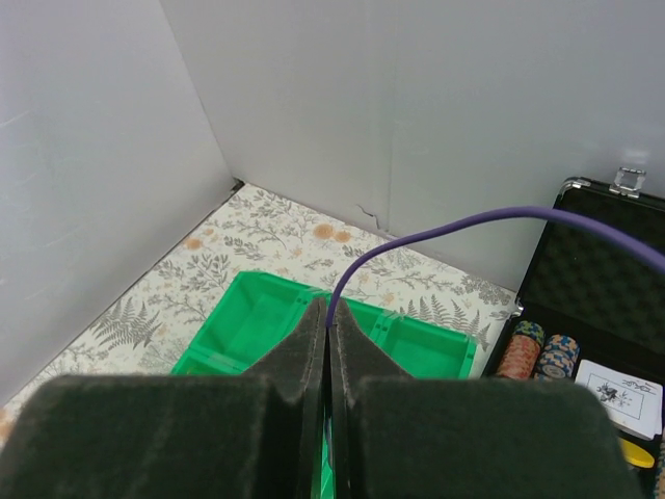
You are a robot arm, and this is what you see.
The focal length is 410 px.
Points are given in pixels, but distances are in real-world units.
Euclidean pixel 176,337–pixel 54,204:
282 mm
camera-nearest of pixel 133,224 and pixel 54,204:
pixel 54,204
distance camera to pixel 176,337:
673 mm
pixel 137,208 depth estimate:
764 mm
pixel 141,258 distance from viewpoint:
816 mm
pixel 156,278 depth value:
761 mm
